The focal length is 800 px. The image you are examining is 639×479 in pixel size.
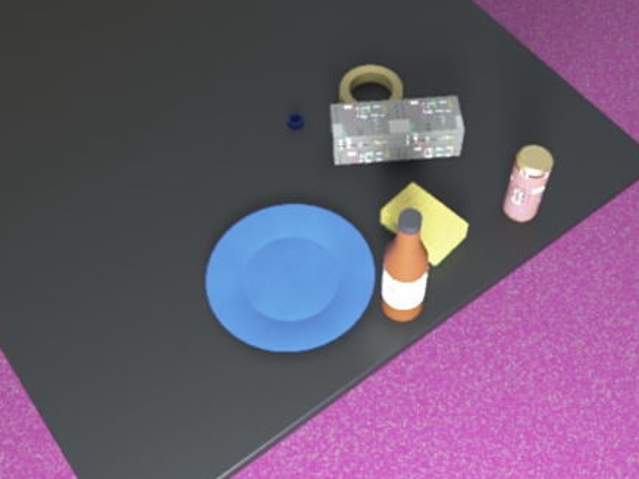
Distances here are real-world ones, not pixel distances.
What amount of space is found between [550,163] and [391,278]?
29.4cm

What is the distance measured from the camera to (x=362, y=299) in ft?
3.818

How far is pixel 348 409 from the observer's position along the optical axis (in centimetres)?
180.4

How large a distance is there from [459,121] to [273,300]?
40.8 centimetres

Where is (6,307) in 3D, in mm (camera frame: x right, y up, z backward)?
(-447, -98, -1199)

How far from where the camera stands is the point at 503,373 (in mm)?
1828

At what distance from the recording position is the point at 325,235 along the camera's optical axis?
1.229 meters

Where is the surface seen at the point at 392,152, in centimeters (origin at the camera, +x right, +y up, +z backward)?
(11.9, 14.2, -128.9)

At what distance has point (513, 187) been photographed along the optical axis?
118.0 cm

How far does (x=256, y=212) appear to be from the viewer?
1248 millimetres

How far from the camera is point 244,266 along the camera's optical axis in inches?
47.70

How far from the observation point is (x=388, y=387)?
1.826m

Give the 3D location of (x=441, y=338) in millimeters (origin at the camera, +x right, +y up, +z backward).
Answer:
(290, -236, -1881)

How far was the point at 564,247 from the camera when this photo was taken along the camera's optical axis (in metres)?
1.995

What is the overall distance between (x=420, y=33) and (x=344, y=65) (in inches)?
6.37

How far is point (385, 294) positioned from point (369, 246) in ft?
0.415
